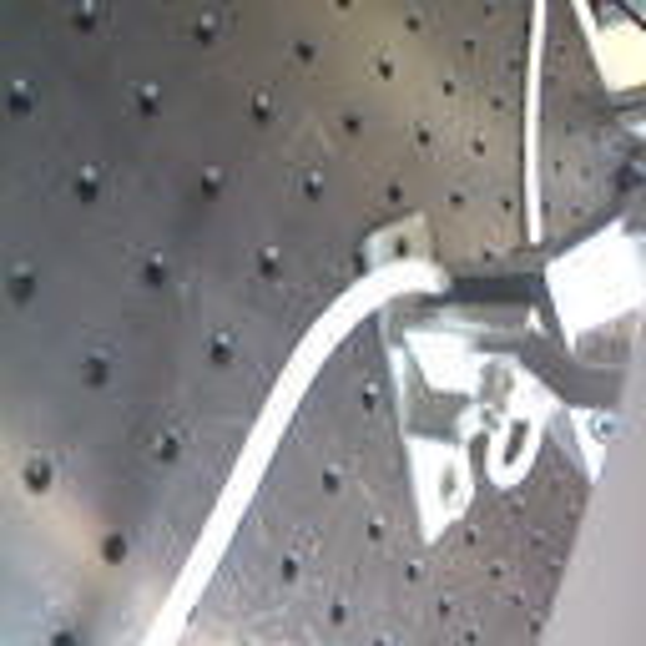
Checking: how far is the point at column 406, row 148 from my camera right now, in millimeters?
188
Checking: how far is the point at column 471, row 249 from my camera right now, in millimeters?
209
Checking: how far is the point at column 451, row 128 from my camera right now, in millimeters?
203
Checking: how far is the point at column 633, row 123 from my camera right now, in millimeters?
310
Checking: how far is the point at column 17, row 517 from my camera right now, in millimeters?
112
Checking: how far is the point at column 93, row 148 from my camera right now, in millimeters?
125
